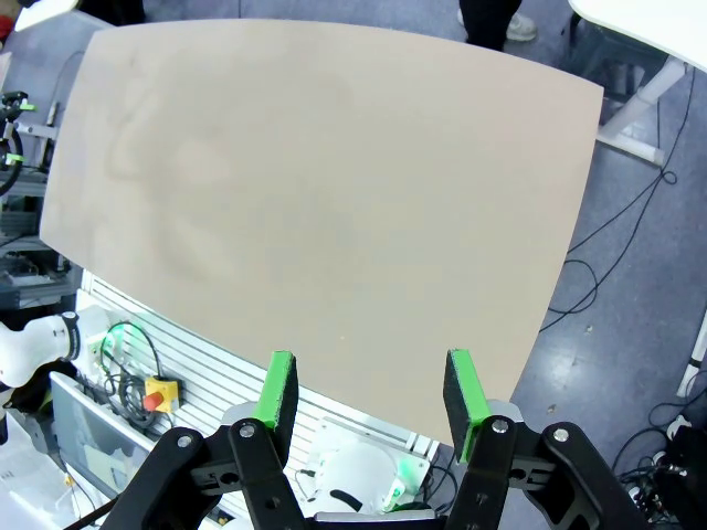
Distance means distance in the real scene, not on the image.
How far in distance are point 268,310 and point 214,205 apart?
211mm

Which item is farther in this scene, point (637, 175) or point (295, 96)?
point (637, 175)

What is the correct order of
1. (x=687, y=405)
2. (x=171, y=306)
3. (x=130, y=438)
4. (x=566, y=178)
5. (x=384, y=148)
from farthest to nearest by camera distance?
(x=687, y=405) → (x=130, y=438) → (x=171, y=306) → (x=384, y=148) → (x=566, y=178)

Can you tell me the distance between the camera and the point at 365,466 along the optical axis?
0.690 m

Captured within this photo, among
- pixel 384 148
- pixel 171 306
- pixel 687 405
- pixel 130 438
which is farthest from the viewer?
pixel 687 405

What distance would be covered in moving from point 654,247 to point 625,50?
739mm

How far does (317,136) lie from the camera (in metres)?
0.611

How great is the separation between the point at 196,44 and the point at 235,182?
329 millimetres

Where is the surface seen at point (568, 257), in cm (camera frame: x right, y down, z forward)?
(77.3, -5.9, 131.3)

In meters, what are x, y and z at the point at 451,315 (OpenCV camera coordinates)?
(0.139, 0.059, 0.567)

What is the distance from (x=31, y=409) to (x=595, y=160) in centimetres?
232.7

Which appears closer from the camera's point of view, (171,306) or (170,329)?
(171,306)

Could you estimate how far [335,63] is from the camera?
596 mm

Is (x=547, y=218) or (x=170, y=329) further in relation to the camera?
(x=170, y=329)

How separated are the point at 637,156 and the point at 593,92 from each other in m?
0.996

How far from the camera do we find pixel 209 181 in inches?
26.56

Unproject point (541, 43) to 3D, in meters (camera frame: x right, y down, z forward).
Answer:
(0.727, -0.898, 1.260)

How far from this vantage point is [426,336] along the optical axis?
0.580m

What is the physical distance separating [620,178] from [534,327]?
109.2 cm

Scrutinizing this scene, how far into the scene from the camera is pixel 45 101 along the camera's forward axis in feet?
4.529

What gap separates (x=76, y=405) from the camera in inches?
37.75

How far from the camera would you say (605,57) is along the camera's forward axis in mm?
930

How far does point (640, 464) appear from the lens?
48.64 inches
